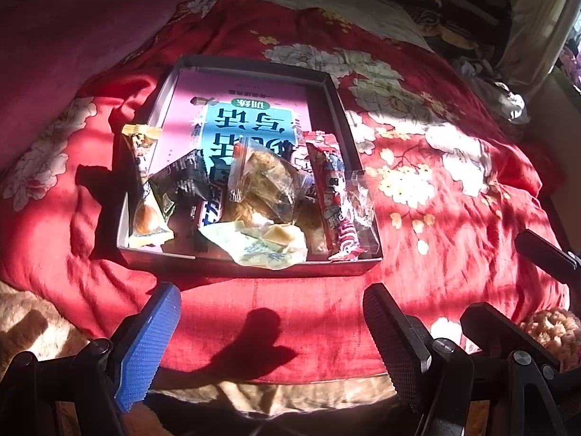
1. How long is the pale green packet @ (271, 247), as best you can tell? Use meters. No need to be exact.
I'd guess 0.08 m.
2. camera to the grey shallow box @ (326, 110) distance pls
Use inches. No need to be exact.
Estimated at 16 in.
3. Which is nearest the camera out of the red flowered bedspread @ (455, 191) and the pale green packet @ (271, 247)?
It's the pale green packet.
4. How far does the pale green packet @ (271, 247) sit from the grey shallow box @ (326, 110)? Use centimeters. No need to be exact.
Roughly 25 cm in a straight line.
